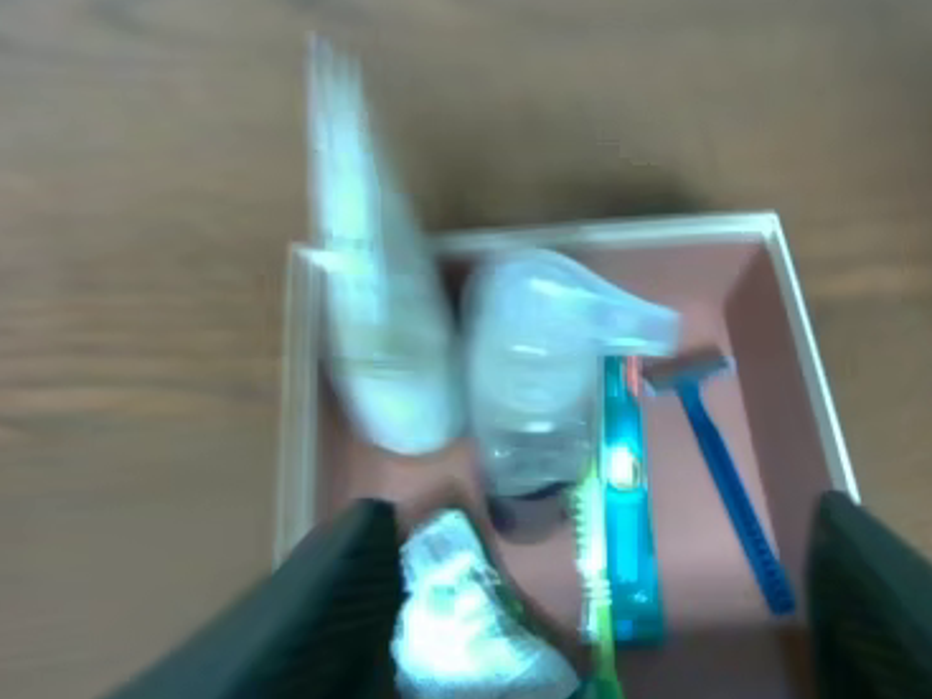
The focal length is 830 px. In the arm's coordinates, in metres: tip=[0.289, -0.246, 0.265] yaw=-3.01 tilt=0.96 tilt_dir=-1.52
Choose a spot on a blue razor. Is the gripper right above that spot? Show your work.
Blue razor: at (725, 461)
Going straight down, the gripper lands at: (504, 646)
Gap right in the image ≈ 0.098 m
Gap up in the image ≈ 0.079 m
Image right, in the arm's axes = (cos(yaw), sin(yaw)) = (cos(-3.01), sin(-3.01)) = (-0.991, -0.131)
Image up, in the arm's axes = (-sin(yaw), cos(yaw)) = (0.131, -0.991)
Move = gap right × image right + gap up × image up = 0.098 × (-0.991, -0.131) + 0.079 × (0.131, -0.991) = (-0.087, -0.091) m
New position = tip + move = (0.289, -0.246) + (-0.087, -0.091) = (0.202, -0.337) m
Distance to move = √((-0.087)² + (-0.091)²) = 0.126 m
Lined up (within 0.02 m)? 0.126 ≥ 0.02, so no
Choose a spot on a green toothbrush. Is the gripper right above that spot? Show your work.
Green toothbrush: at (590, 575)
Going straight down, the gripper lands at: (504, 646)
Gap right in the image ≈ 0.036 m
Gap up in the image ≈ 0.029 m
Image right, in the arm's axes = (cos(yaw), sin(yaw)) = (cos(-3.01), sin(-3.01)) = (-0.991, -0.131)
Image up, in the arm's axes = (-sin(yaw), cos(yaw)) = (0.131, -0.991)
Move = gap right × image right + gap up × image up = 0.036 × (-0.991, -0.131) + 0.029 × (0.131, -0.991) = (-0.032, -0.033) m
New position = tip + move = (0.289, -0.246) + (-0.032, -0.033) = (0.257, -0.279) m
Distance to move = √((-0.032)² + (-0.033)²) = 0.046 m
Lined up (within 0.02 m)? 0.046 ≥ 0.02, so no
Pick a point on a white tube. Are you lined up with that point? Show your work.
White tube: at (374, 296)
Going straight down, the gripper lands at: (504, 646)
Gap right in the image ≈ -0.041 m
Gap up in the image ≈ 0.072 m
Image right, in the arm's axes = (cos(yaw), sin(yaw)) = (cos(-3.01), sin(-3.01)) = (-0.991, -0.131)
Image up, in the arm's axes = (-sin(yaw), cos(yaw)) = (0.131, -0.991)
Move = gap right × image right + gap up × image up = -0.041 × (-0.991, -0.131) + 0.072 × (0.131, -0.991) = (0.050, -0.066) m
New position = tip + move = (0.289, -0.246) + (0.050, -0.066) = (0.339, -0.312) m
Distance to move = √(0.050² + (-0.066)²) = 0.083 m
Lined up (within 0.02 m)? 0.083 ≥ 0.02, so no
